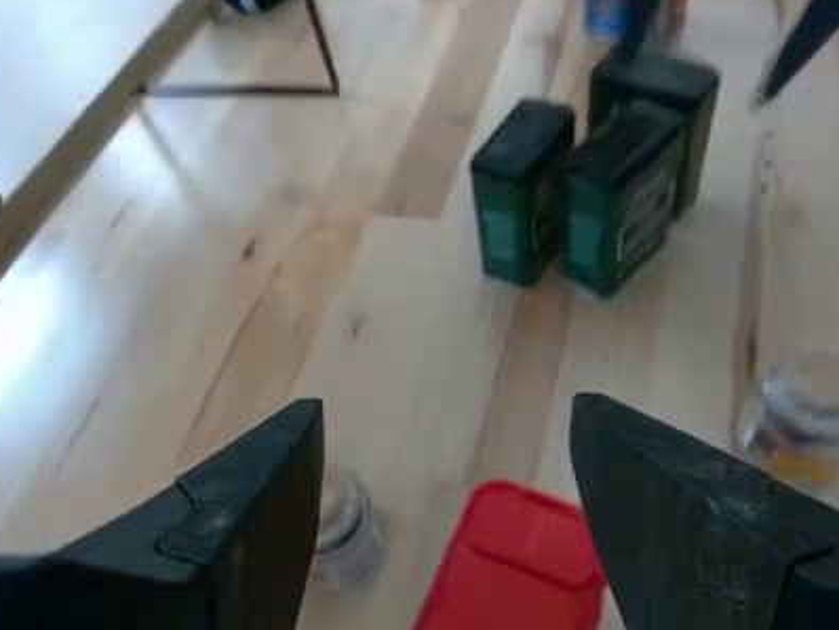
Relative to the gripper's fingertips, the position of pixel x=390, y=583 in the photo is lower.
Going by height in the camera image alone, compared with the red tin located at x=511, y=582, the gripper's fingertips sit higher.
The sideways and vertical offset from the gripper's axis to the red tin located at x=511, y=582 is 3.0 centimetres right and 9.1 centimetres down.
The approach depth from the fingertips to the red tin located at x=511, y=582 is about 6.8 centimetres.
